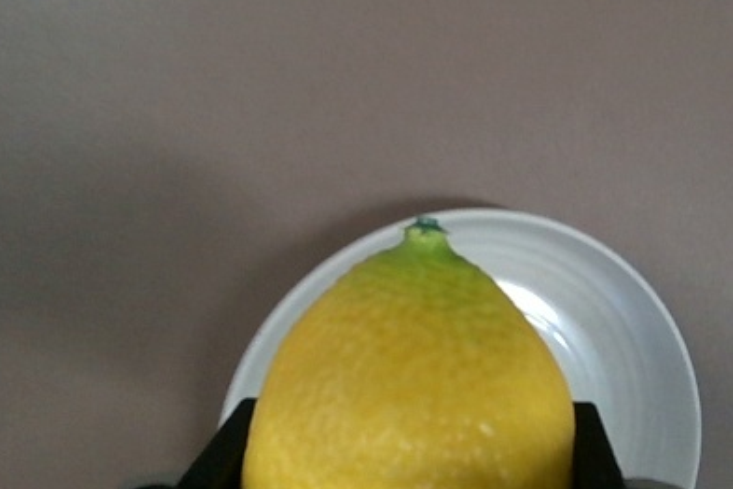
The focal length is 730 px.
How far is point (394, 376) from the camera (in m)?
0.119
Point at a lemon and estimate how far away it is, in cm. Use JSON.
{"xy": [409, 467], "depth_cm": 11.1}
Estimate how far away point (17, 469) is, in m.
0.271
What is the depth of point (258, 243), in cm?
28.7
